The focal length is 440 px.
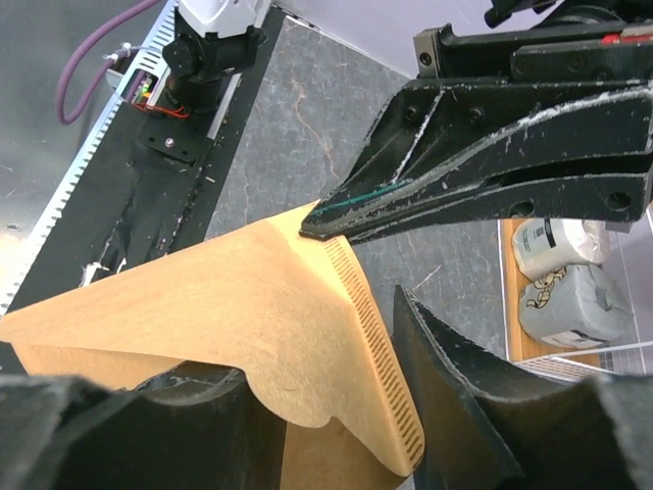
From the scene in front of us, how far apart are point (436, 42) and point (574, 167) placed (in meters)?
0.08

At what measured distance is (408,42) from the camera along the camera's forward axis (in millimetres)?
791

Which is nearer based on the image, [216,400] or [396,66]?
[216,400]

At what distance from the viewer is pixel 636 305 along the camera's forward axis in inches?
23.49

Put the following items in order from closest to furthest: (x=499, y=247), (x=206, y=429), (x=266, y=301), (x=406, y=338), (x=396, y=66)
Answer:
(x=206, y=429)
(x=406, y=338)
(x=266, y=301)
(x=499, y=247)
(x=396, y=66)

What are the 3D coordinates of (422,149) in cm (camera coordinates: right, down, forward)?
(3.9, -3.8, 17.3)

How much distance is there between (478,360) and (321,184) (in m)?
0.56

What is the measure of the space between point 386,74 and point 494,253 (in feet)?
1.21

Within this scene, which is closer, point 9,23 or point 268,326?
point 268,326

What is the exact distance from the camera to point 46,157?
49.2cm

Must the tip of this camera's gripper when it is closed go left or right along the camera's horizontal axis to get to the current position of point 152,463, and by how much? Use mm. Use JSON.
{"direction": "left", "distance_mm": 25}

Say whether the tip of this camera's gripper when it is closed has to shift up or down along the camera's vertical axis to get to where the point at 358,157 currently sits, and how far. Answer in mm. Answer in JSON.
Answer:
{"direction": "up", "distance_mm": 53}

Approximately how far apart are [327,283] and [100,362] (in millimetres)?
75

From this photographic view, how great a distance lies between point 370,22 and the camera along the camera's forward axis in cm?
77.4

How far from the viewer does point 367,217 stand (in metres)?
0.16

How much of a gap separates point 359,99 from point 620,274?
0.49 m

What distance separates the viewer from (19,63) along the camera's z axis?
518mm

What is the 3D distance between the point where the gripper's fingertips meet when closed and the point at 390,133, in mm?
77

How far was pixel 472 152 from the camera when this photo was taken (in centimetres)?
15.0

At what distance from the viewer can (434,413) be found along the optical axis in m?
0.08

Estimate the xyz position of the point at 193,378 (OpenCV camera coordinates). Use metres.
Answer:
(-0.023, 0.023, 0.078)

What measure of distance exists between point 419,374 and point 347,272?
0.06 m

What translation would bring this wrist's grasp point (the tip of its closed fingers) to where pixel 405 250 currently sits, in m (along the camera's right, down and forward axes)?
(0.110, -0.010, 0.492)

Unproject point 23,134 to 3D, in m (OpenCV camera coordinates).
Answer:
(-0.327, -0.120, 0.492)

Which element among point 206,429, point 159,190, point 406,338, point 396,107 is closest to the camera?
point 206,429

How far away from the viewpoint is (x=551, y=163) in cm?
15.2

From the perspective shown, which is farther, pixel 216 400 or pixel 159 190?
pixel 159 190
